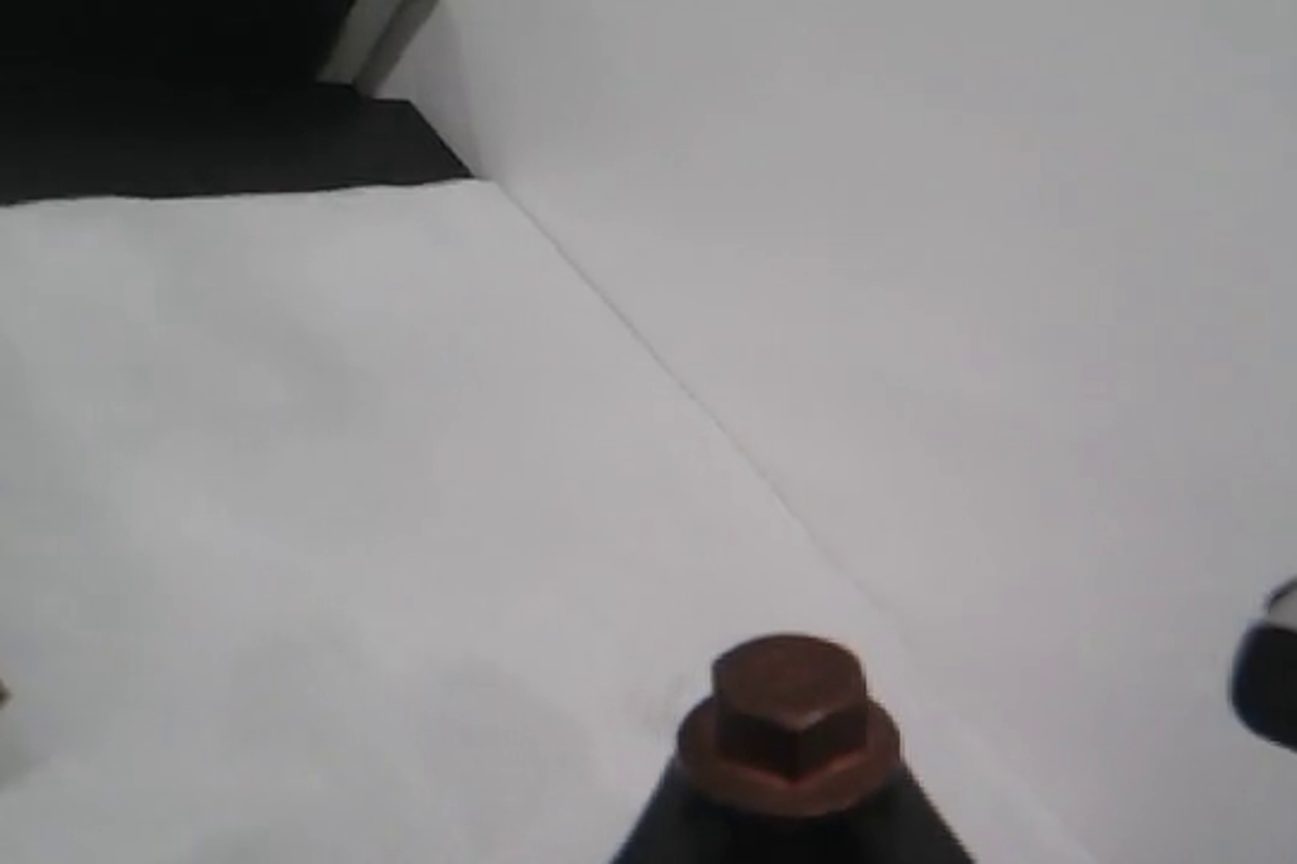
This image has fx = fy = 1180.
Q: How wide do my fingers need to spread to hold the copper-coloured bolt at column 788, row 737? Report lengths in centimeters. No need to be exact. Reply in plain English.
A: Width-wise, the copper-coloured bolt at column 788, row 737 comes in at 2 centimetres.
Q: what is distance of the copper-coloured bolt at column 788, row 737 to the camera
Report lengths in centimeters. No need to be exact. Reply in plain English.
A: The depth of the copper-coloured bolt at column 788, row 737 is 10 centimetres.
